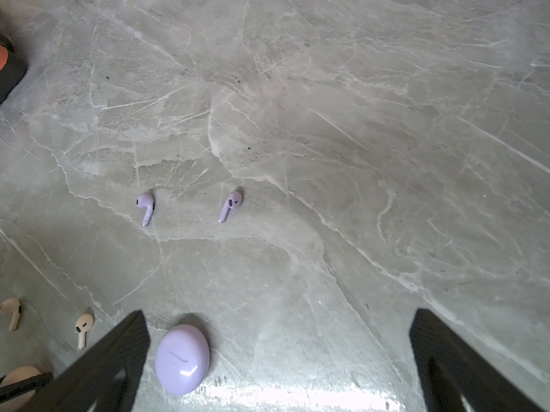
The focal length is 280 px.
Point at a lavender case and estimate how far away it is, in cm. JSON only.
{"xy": [182, 358], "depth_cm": 23.1}
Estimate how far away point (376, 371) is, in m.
0.210
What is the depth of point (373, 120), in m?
0.252
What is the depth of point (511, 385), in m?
0.062
